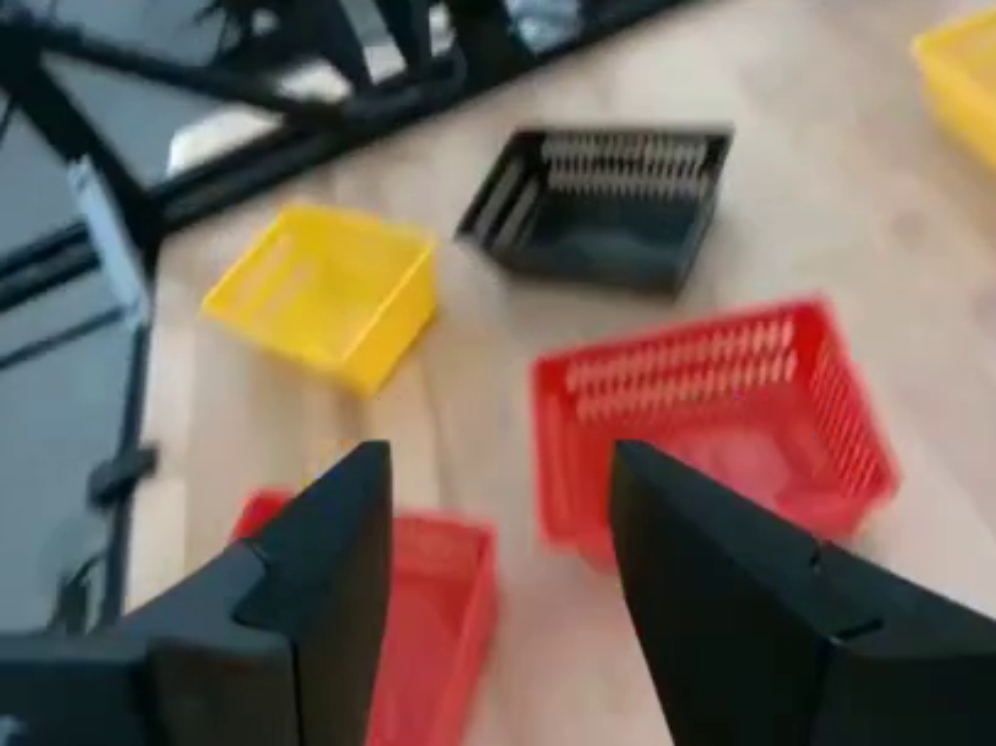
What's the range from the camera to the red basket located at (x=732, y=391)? 43.1 centimetres.
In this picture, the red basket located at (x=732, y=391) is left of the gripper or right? Right.
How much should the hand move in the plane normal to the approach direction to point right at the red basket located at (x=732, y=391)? Right by 15.6 centimetres; down by 12.3 centimetres.
